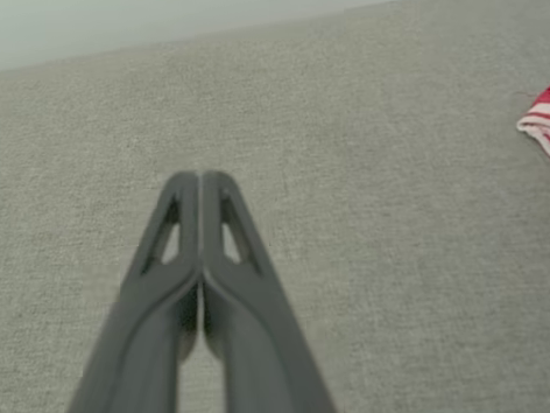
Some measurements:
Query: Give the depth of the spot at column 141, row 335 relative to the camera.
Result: 70 mm
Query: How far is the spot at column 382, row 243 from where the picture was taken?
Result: 272 mm
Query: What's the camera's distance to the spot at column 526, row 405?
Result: 220 mm
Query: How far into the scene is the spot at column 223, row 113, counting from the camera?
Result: 365 mm
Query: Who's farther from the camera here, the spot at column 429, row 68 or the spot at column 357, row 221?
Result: The spot at column 429, row 68
